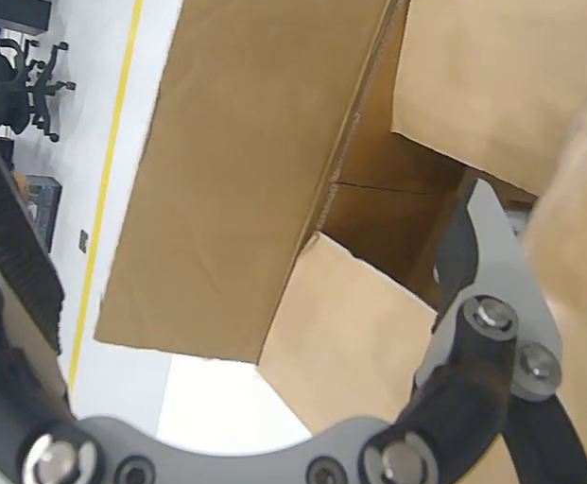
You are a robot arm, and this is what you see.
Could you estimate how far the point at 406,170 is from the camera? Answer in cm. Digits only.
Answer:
35.4
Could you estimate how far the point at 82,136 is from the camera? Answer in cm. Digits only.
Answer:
249.2
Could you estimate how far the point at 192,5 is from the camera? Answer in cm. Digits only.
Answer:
24.7
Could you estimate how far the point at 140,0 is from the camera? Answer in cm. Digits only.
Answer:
205.6
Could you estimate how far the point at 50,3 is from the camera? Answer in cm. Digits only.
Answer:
307.0
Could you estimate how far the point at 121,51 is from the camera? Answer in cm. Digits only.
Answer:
218.5
